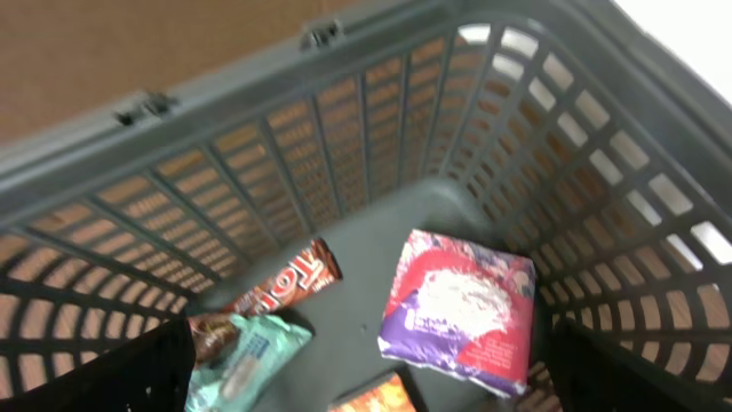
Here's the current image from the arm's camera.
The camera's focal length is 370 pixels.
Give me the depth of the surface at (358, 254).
Around 424 mm.
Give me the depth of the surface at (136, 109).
Around 195 mm.
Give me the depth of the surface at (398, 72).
Around 262 mm.
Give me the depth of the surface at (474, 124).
Around 357 mm.
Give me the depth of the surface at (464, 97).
Around 331 mm.
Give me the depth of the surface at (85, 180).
Around 202 mm.
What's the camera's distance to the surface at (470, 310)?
Around 338 mm.
